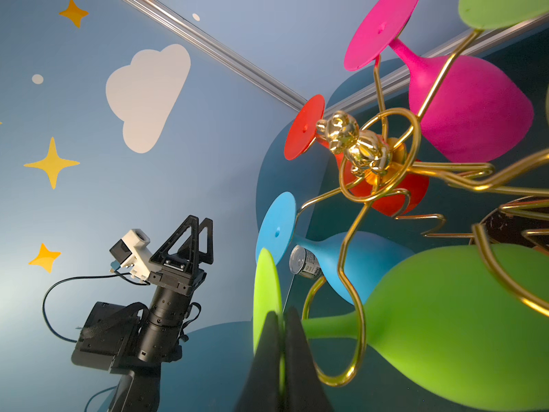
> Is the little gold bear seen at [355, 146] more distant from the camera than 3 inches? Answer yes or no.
Yes.
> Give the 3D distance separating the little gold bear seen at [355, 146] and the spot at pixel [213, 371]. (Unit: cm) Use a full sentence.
A straight line from the little gold bear seen at [355, 146] to the spot at pixel [213, 371] would be 81.0 centimetres long.
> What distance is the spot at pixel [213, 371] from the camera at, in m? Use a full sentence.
In camera coordinates, the spot at pixel [213, 371] has a depth of 0.738 metres.
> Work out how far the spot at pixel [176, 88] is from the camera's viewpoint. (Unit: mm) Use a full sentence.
The spot at pixel [176, 88] appears at a camera distance of 647 millimetres.
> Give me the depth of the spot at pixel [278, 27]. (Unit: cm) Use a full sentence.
The spot at pixel [278, 27] appears at a camera distance of 52.8 centimetres.
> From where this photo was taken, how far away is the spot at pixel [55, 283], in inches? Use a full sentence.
The z-distance from the camera to the spot at pixel [55, 283] is 22.6 inches.
